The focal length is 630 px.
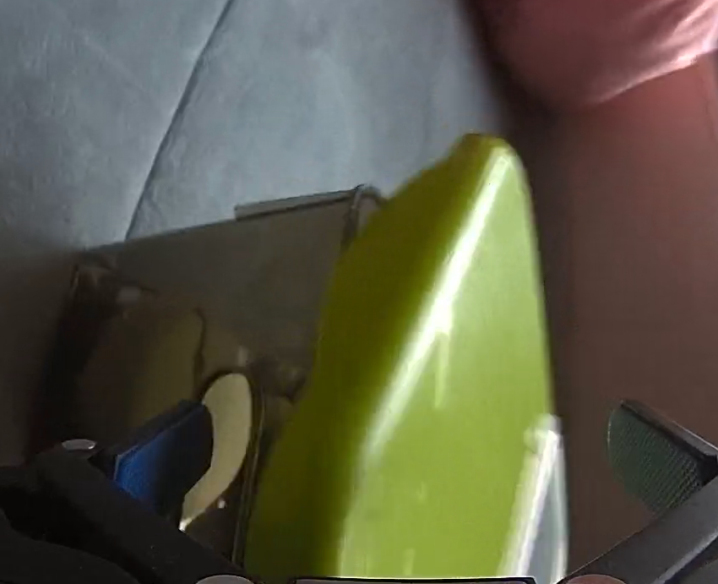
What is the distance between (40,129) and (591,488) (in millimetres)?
747

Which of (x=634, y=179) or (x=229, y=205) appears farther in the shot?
(x=634, y=179)

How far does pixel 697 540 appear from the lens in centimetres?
6.8

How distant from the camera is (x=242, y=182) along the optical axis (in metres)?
0.369

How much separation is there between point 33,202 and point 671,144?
87.5cm

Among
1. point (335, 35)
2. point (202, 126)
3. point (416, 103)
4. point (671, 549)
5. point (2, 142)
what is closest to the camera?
point (671, 549)

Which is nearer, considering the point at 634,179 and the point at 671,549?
the point at 671,549

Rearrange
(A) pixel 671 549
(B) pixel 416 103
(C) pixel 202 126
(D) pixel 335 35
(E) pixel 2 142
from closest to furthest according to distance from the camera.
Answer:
(A) pixel 671 549 < (E) pixel 2 142 < (C) pixel 202 126 < (D) pixel 335 35 < (B) pixel 416 103

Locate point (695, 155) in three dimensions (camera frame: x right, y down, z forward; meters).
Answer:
(0.500, -0.200, 0.819)

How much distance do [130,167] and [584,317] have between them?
696 mm

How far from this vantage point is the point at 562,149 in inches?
35.81

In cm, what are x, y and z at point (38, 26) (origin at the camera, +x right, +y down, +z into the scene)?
(-14.7, -11.7, 23.7)

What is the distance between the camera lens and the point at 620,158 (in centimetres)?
87.0

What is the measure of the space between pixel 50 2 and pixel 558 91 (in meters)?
0.769

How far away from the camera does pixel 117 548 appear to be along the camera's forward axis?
72 millimetres

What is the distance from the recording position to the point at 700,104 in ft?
2.735

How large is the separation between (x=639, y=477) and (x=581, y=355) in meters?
0.743

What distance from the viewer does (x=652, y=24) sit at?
0.674 m

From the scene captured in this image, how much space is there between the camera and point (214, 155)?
0.349 m

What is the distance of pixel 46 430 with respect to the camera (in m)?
0.238

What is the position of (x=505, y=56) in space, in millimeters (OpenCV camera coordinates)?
(211, -343, 848)

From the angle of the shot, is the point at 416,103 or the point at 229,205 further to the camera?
the point at 416,103

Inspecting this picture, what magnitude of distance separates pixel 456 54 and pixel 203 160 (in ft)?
1.582
